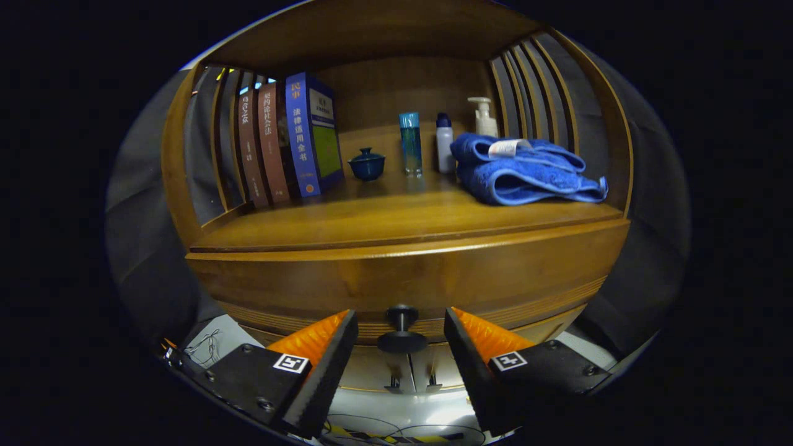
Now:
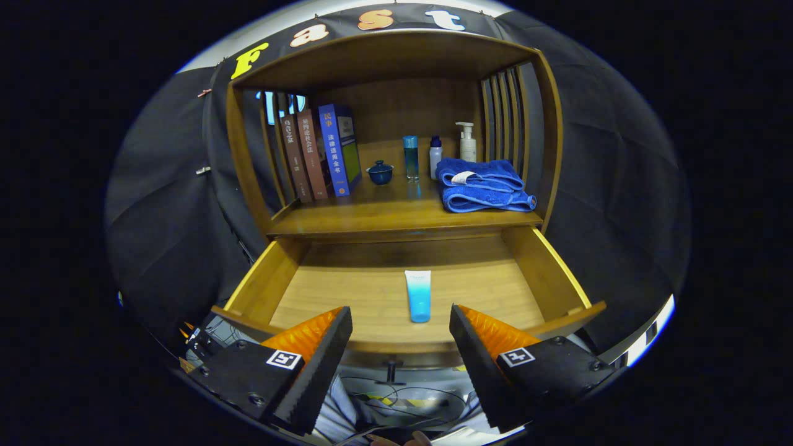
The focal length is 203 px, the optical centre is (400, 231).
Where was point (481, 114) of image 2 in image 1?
[494, 98]
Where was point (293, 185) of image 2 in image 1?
[243, 181]
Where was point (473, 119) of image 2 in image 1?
[488, 99]
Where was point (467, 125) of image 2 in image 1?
[483, 101]
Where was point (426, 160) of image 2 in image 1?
[432, 147]
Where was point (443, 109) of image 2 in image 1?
[448, 91]
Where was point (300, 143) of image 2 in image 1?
[257, 123]
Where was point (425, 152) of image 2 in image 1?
[430, 137]
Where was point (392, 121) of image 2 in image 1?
[383, 102]
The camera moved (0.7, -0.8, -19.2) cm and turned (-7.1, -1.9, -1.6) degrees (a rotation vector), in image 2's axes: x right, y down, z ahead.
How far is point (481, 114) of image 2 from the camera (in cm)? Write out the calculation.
Match in image 1: (494, 98)
Lens distortion: too large to triangulate
Depth by eye ≈ 48.5 cm
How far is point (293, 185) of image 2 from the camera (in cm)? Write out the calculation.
Match in image 1: (243, 181)
Lens distortion: too large to triangulate
Depth by eye ≈ 48.1 cm
